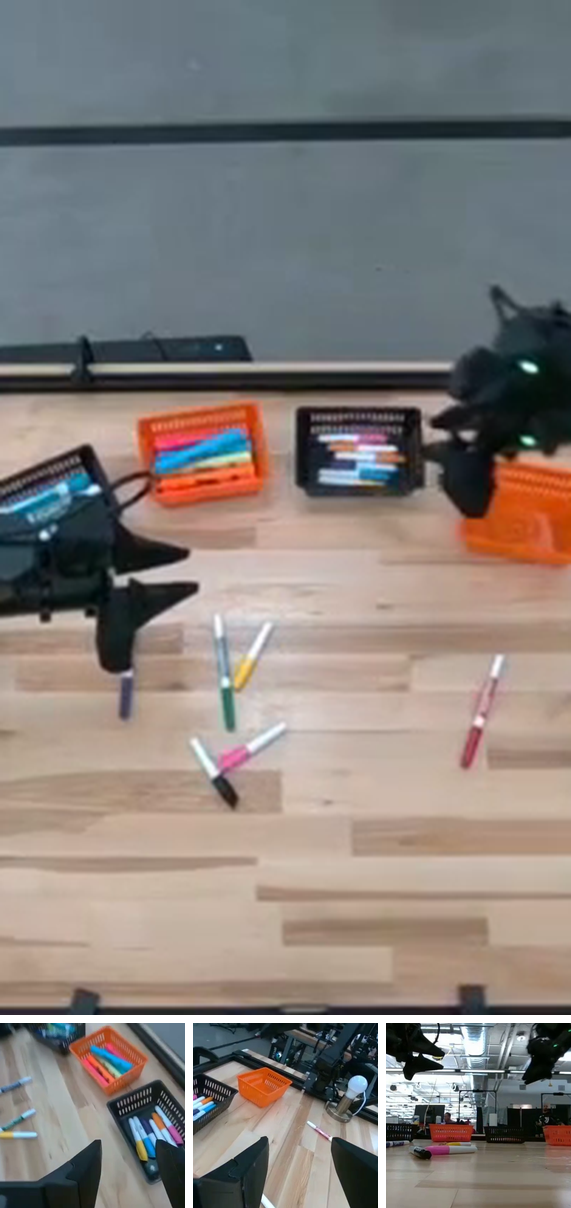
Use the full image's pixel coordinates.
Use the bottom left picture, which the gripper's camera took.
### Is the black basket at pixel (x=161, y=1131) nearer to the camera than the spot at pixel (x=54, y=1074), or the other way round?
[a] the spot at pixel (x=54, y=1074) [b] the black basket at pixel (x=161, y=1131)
b

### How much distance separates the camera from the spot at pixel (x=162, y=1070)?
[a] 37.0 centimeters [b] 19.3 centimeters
a

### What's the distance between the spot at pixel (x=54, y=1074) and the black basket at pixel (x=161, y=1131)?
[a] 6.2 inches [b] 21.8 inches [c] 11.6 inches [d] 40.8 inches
c

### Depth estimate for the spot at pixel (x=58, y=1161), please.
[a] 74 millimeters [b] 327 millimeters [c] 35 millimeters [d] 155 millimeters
b

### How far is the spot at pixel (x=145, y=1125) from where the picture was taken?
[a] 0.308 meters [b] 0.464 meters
a

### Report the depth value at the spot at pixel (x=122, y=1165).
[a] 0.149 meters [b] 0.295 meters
b

